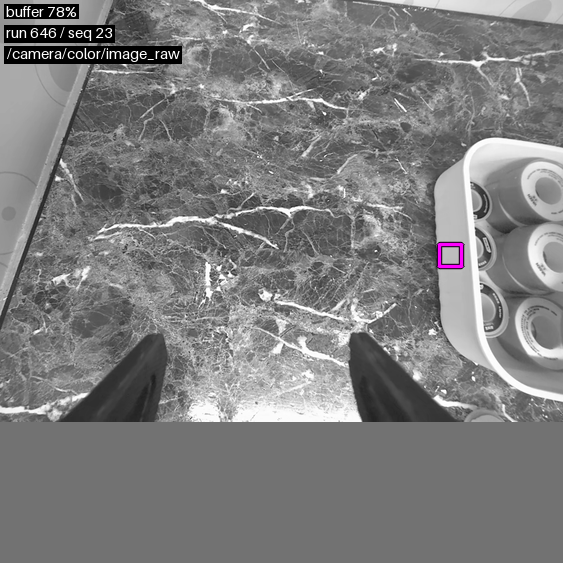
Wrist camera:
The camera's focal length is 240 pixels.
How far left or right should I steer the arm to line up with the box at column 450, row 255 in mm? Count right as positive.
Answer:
+226
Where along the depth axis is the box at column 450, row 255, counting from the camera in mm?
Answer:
273
